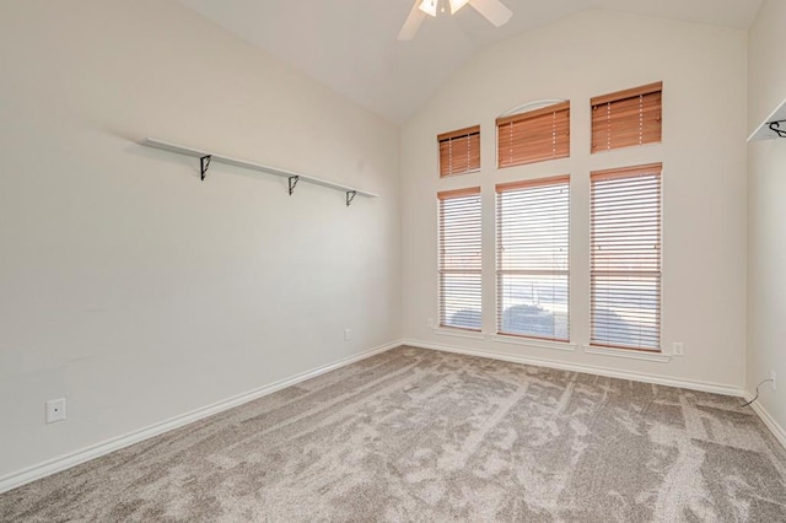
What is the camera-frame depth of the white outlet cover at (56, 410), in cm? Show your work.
Edges: (56, 399), (56, 422)
True span parallel to the image plane: about 13.6 cm
Apparent span = 422 - 399 = 23 px
Focal length: about 360 px
Depth = focal length * true span / apparent span = 360 * 13.6 / 23 = 212.9 cm
